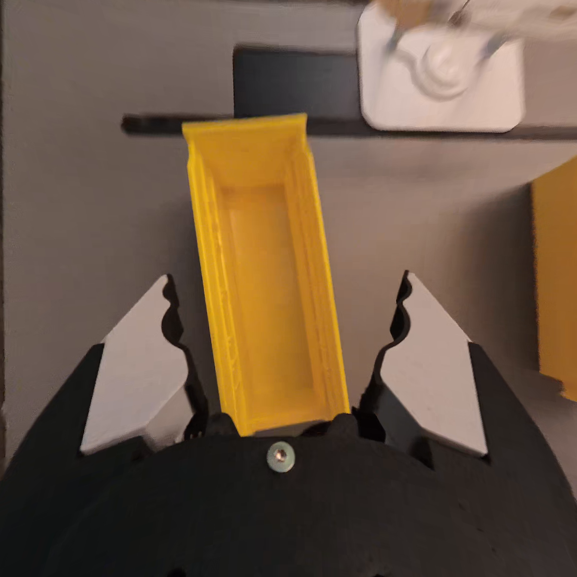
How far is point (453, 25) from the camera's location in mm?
187

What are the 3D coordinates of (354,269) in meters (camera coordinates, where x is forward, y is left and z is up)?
(0.314, -0.085, 0.025)

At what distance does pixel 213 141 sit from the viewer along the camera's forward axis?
214mm

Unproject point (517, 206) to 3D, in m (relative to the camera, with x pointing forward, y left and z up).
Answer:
(0.333, -0.315, 0.113)

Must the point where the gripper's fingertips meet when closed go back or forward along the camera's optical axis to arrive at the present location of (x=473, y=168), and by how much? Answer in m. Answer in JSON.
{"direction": "forward", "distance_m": 0.177}

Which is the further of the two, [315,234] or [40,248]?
[40,248]

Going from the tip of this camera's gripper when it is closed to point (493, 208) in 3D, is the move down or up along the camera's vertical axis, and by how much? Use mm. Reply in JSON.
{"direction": "up", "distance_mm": 95}

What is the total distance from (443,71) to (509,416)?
43.5cm

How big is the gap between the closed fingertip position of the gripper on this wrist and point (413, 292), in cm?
7.4

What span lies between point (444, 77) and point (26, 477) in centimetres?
49.0

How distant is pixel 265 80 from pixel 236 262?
0.782 feet

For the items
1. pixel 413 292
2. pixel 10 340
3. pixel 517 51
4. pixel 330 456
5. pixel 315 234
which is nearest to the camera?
pixel 330 456

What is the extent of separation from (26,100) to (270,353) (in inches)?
16.59

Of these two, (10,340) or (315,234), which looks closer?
(315,234)

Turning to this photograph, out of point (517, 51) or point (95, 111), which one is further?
point (517, 51)

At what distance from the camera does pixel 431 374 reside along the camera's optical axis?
71 millimetres

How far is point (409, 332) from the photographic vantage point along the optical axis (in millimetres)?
86

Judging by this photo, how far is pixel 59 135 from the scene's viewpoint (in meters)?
0.290

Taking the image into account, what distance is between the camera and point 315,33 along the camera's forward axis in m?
0.320

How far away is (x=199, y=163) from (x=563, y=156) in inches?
19.17

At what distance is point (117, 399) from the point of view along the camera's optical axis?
65 millimetres

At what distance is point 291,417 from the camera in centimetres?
25.5

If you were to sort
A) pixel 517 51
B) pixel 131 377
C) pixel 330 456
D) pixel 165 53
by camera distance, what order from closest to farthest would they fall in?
1. pixel 330 456
2. pixel 131 377
3. pixel 165 53
4. pixel 517 51

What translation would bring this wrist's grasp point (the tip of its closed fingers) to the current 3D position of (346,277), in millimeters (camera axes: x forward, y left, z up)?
(160, -75, 0)

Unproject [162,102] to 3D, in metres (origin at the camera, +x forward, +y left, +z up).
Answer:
(0.301, 0.157, 0.231)

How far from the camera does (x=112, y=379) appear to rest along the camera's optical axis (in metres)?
0.071

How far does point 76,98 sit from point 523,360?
662mm
